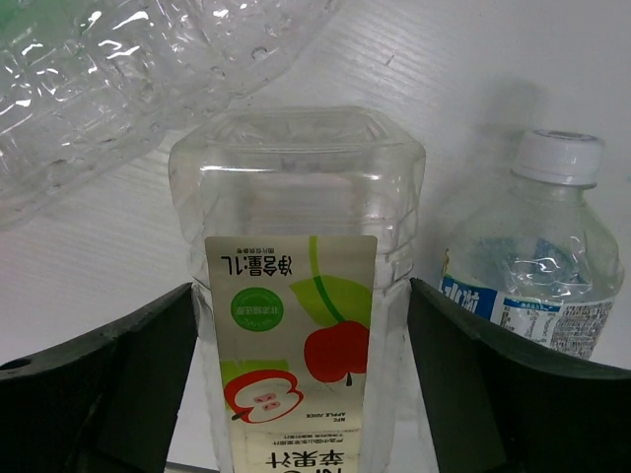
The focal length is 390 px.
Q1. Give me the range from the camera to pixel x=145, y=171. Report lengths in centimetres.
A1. It's 19 cm away.

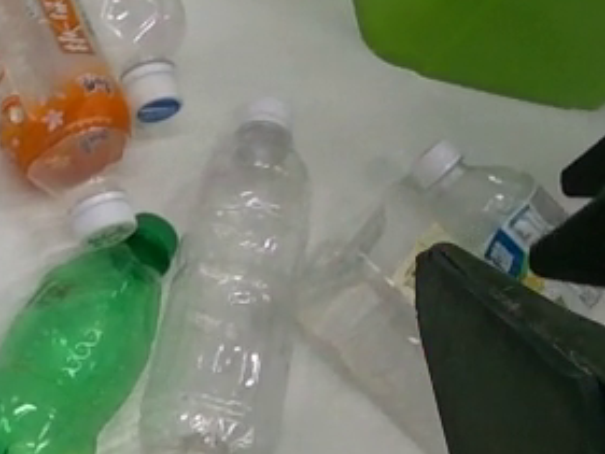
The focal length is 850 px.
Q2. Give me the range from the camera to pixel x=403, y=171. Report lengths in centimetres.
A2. It's 57 cm away.

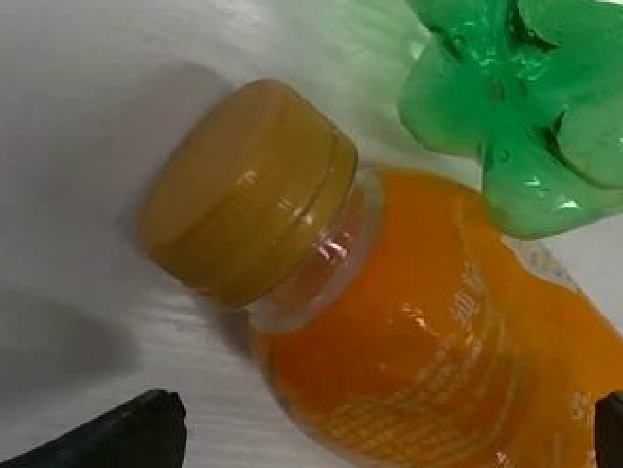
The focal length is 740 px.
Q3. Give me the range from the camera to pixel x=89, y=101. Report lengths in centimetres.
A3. It's 15 cm away.

